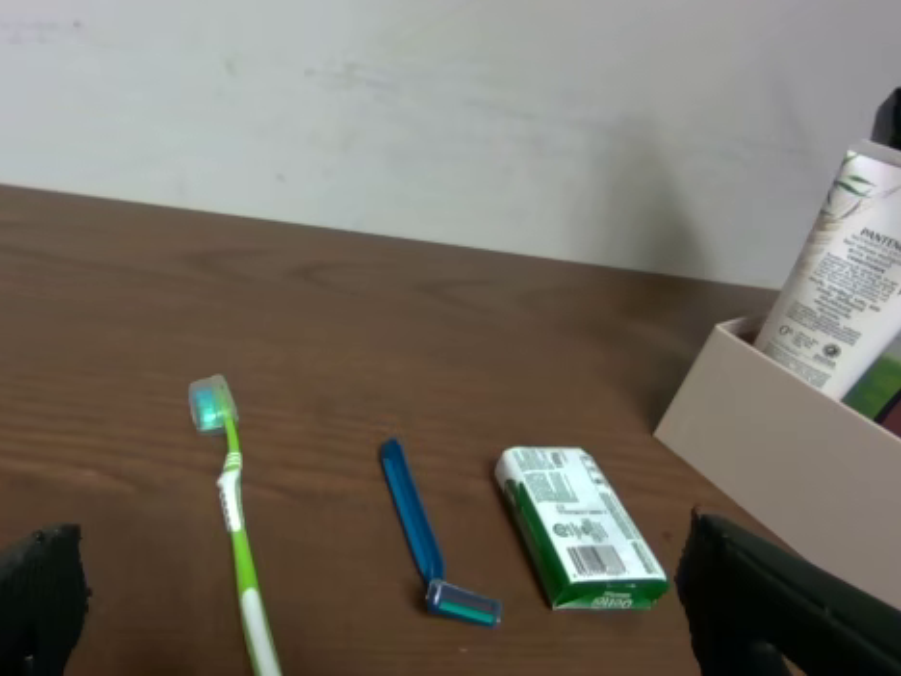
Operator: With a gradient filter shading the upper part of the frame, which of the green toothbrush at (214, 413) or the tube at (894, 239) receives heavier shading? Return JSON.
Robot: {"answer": "the tube"}
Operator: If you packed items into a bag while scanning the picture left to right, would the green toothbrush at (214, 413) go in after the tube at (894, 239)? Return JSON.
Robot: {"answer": "no"}
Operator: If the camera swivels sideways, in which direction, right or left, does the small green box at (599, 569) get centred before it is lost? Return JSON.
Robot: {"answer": "right"}
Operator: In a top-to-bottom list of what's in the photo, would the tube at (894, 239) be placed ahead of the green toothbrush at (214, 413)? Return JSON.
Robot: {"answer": "yes"}
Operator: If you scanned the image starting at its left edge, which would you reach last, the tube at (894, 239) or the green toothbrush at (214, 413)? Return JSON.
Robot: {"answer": "the tube"}
